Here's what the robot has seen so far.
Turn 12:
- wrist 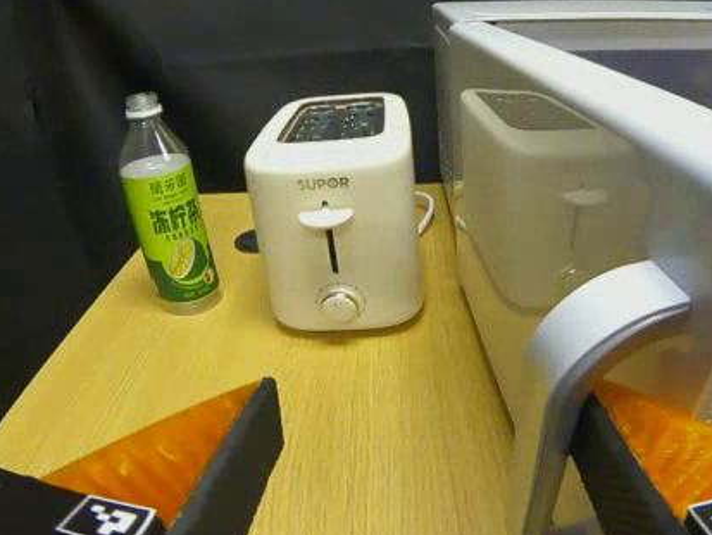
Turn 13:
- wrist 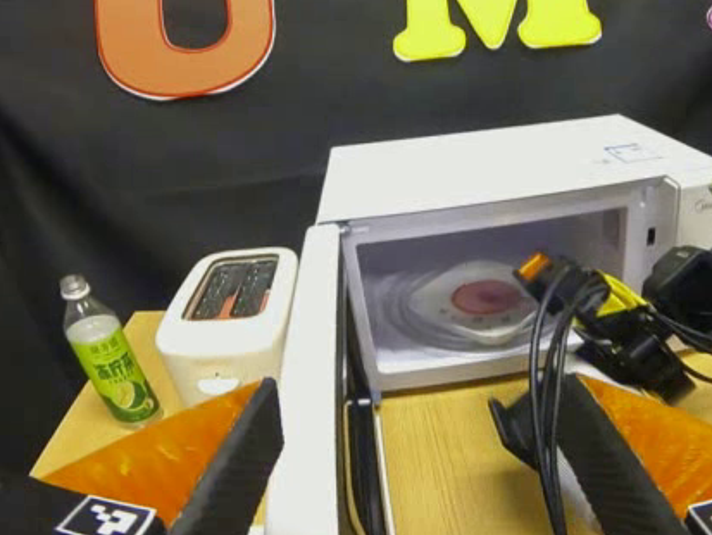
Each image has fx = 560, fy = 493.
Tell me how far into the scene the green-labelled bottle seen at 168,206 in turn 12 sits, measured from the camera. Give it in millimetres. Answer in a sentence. The z-distance from the camera to the green-labelled bottle seen at 168,206 in turn 12 is 409 millimetres.
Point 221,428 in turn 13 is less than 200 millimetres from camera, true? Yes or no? Yes.
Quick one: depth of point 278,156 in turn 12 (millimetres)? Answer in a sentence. Along the camera's viewing axis, point 278,156 in turn 12 is 359 millimetres out.
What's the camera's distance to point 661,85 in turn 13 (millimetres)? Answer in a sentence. Point 661,85 in turn 13 has a depth from the camera of 737 millimetres.
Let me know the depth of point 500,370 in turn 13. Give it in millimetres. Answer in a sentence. The distance between the lens and point 500,370 in turn 13 is 557 millimetres.
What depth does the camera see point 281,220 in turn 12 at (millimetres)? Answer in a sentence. From where the picture was taken, point 281,220 in turn 12 is about 366 millimetres away.
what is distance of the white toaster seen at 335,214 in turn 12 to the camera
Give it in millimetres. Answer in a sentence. The distance from the camera to the white toaster seen at 335,214 in turn 12 is 357 millimetres.
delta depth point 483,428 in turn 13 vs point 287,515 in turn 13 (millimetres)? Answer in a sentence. With point 287,515 in turn 13 set to zero depth, point 483,428 in turn 13 sits at 313 millimetres.
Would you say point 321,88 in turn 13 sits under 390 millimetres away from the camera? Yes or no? No.
